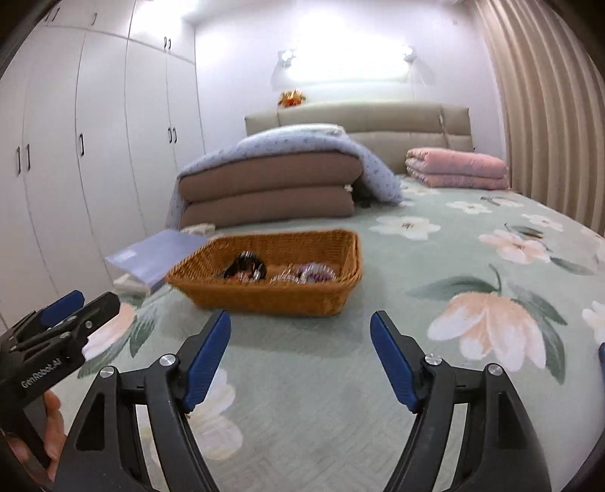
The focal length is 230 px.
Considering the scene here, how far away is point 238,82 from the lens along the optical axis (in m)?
1.648

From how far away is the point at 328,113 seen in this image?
1520 millimetres

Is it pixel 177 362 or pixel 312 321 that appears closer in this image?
pixel 177 362

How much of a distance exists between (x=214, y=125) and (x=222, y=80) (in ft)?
1.549

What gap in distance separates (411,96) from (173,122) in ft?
6.488

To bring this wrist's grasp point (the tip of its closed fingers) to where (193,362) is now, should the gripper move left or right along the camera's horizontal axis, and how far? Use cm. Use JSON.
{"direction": "left", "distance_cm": 4.1}

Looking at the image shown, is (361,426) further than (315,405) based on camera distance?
No

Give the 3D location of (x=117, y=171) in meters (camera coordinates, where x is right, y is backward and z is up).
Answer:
(-1.090, -0.990, 0.479)

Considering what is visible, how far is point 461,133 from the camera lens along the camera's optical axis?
54.23 inches

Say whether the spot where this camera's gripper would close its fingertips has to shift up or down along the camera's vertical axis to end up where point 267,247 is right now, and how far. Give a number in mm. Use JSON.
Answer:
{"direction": "up", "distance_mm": 46}

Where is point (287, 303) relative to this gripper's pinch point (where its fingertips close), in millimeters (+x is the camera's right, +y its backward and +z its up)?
(-19, -153, -26)

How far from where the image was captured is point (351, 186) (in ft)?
2.604

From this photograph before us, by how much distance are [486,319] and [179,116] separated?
2185 millimetres

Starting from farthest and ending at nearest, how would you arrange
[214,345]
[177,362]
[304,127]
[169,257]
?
1. [304,127]
2. [169,257]
3. [214,345]
4. [177,362]

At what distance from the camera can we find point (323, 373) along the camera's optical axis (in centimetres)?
21.2

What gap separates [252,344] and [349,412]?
5.55 inches

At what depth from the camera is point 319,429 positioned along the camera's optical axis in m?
0.153

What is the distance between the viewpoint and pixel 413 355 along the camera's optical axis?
0.248 feet

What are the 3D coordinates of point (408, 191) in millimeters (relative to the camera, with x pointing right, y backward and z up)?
(524, -1031, 300)

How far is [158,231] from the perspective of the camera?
4.547 feet

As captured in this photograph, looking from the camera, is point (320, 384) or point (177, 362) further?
point (320, 384)

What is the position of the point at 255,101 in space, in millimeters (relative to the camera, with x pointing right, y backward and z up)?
(-409, -1711, 1328)

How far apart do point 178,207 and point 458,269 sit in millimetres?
878

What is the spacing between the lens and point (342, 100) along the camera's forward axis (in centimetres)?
160.8

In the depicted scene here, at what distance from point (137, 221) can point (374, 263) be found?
141.6 cm

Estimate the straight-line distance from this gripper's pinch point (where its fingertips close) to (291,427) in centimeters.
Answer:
11.7

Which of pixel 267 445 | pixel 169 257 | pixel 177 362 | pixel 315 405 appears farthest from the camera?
pixel 169 257
